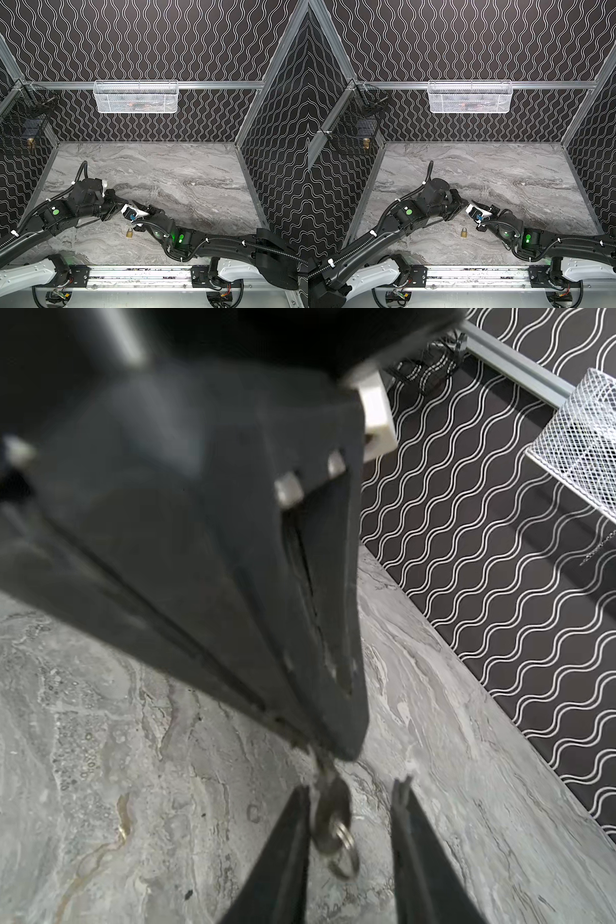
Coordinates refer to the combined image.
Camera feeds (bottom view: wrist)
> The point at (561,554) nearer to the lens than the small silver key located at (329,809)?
No
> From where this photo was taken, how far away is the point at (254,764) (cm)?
32.1cm
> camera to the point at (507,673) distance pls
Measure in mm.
586mm
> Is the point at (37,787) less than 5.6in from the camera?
No
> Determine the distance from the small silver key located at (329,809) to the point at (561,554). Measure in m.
0.605m
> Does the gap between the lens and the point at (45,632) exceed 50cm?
No
